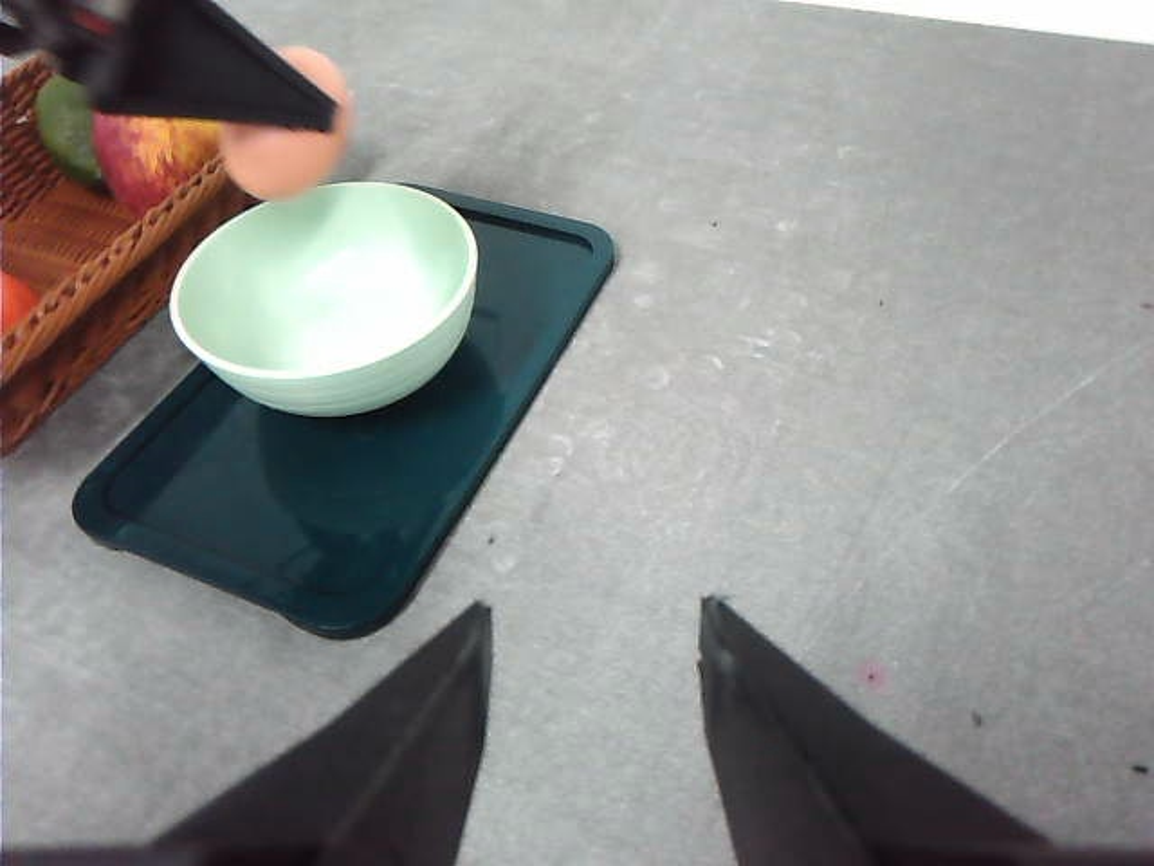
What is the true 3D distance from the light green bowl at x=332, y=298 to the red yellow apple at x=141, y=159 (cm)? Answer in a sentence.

It comes to 12.9cm.

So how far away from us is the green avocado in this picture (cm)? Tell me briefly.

Around 46.8cm.

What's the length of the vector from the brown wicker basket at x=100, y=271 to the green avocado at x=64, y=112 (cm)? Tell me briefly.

16.5cm

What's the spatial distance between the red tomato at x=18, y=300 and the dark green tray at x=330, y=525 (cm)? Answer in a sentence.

The distance is about 18.6cm.

